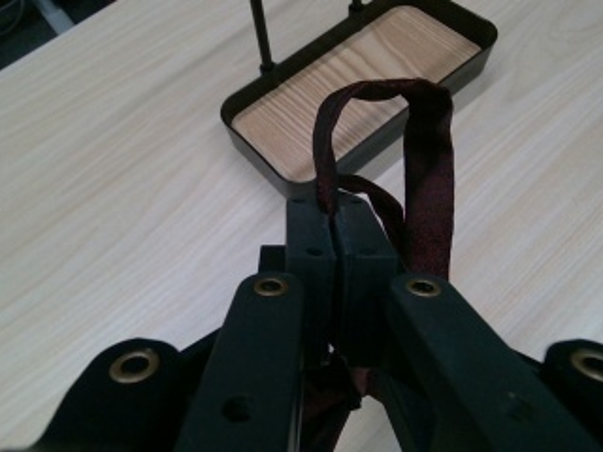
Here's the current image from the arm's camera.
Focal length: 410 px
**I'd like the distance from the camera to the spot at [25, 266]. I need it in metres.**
0.286 m

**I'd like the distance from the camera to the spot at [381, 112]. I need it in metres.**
0.300 m

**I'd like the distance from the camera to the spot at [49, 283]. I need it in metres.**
0.278 m

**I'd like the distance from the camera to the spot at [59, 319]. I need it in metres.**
0.266 m

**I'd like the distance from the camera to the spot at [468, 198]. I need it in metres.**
0.274 m

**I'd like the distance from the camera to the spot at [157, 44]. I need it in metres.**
0.374 m

